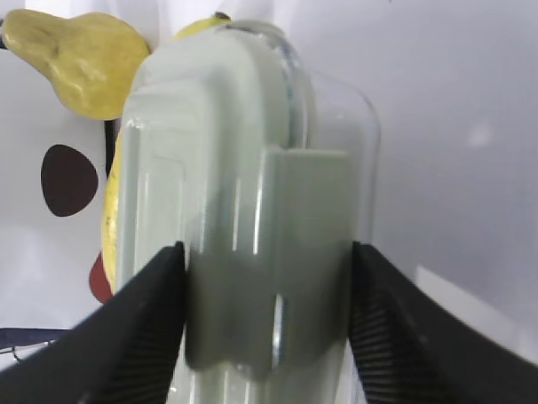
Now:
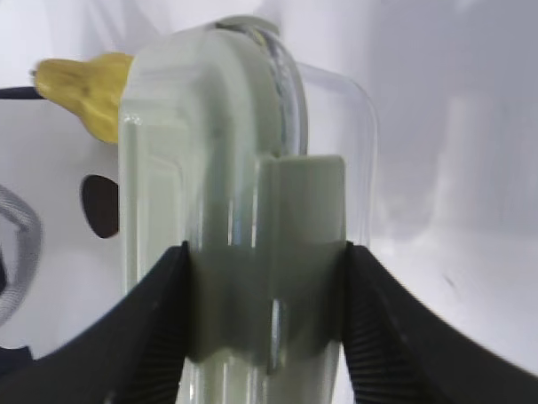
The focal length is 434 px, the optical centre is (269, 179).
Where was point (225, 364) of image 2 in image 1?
moved
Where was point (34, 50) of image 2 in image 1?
[57, 1]
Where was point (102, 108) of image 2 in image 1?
[70, 75]
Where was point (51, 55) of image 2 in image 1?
[68, 9]
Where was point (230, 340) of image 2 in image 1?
moved
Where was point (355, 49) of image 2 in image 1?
[347, 54]
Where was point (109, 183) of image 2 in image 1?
[77, 155]
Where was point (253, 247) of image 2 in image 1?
moved
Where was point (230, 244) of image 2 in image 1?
moved
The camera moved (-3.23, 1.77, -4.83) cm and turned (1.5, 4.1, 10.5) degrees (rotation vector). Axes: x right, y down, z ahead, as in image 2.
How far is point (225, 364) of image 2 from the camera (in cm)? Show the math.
In image 1: it moved, so can't triangulate
Depth by eye ≈ 10.4 cm
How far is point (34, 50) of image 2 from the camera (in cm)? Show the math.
In image 1: (57, 1)
Lens distortion: small
Corrected for the turn = (57, 1) rotated by (-1.5, -4.1, -10.5) degrees = (-10, 53)
Parallax in x = -10 - 34 = -44 px
Pixels from centre = -10 - 269 = -279 px
Depth = (focal length × move right - pixels from centre × move ahead) / parallax = (434 × (-3.23) - (-279) × (-4.83)) / (-44) = (-1401.82 - 1347.57) / (-44) = -2749.39 / (-44) = 62.5 cm
